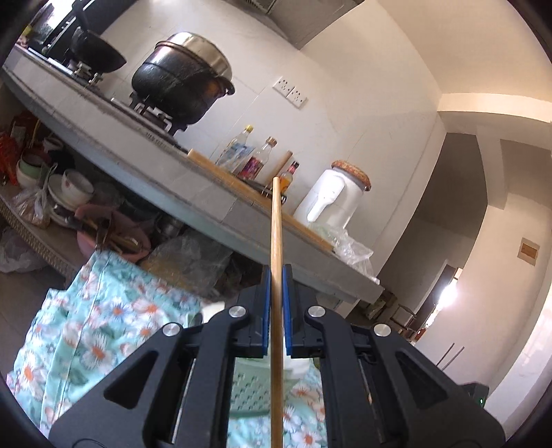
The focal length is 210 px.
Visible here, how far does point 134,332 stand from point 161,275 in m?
0.296

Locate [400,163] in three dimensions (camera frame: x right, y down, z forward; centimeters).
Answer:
(88.0, -39.9, 129.8)

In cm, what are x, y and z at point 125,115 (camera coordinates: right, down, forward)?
(-27.7, -18.9, 27.6)

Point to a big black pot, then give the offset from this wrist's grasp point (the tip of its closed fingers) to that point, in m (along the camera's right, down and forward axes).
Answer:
(179,83), offset (-0.239, -0.368, 0.270)

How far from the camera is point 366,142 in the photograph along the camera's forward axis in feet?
3.756

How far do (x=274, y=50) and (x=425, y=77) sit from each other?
58.30 inches

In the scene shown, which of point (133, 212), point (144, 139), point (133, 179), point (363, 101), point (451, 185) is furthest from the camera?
point (451, 185)

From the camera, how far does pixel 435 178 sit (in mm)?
3305

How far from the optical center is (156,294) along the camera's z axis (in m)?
0.385

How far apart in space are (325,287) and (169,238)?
0.615m

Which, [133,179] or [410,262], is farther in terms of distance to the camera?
[410,262]

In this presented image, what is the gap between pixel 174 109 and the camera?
44.8 centimetres

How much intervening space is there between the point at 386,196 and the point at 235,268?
1.108m

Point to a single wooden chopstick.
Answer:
(276, 241)

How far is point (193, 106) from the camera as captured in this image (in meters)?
0.477

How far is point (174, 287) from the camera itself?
1.512 feet

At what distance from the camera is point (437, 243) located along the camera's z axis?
3.634m

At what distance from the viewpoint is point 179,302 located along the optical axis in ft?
1.389

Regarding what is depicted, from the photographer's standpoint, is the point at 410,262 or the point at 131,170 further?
the point at 410,262
